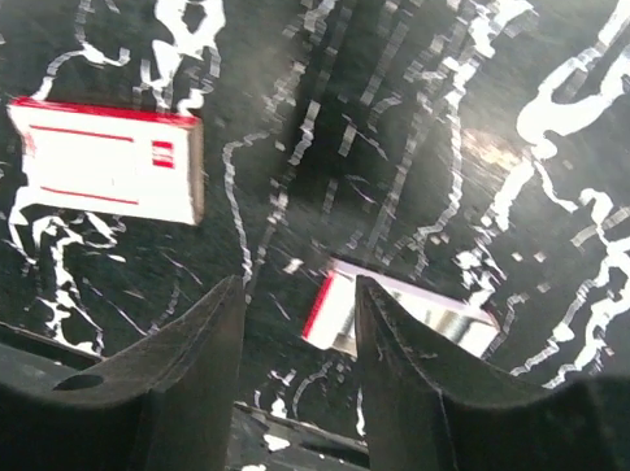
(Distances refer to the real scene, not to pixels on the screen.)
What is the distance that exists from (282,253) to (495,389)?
0.144 m

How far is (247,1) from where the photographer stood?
16.2 cm

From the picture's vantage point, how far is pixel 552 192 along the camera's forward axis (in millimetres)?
182

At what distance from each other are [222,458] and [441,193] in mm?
117

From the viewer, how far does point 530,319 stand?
8.31 inches

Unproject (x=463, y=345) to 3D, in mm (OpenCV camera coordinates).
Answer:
(61, 45, 211)

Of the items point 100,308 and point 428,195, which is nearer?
point 428,195

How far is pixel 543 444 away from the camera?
0.141 feet

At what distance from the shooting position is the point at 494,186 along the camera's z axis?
0.184 m

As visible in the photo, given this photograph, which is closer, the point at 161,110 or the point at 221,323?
the point at 221,323

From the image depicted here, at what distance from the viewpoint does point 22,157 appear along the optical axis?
20.0 cm

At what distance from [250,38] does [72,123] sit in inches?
2.80

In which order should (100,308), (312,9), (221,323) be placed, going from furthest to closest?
(100,308)
(312,9)
(221,323)

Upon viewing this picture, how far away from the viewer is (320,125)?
7.07 inches

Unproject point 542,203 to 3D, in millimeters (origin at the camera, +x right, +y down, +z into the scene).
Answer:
(82, -12, 185)

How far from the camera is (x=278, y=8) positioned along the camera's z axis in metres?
0.161

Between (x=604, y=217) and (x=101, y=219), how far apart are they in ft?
0.642

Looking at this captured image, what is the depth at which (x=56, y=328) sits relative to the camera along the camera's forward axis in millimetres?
247

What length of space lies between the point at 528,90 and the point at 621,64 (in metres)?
0.028

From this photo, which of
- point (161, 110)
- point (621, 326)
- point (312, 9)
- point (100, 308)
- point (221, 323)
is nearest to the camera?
point (221, 323)

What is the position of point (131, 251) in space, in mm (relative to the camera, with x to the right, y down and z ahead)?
(-79, 7, 218)

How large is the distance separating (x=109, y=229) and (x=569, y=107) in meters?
0.181

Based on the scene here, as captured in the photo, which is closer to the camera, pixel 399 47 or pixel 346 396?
pixel 399 47
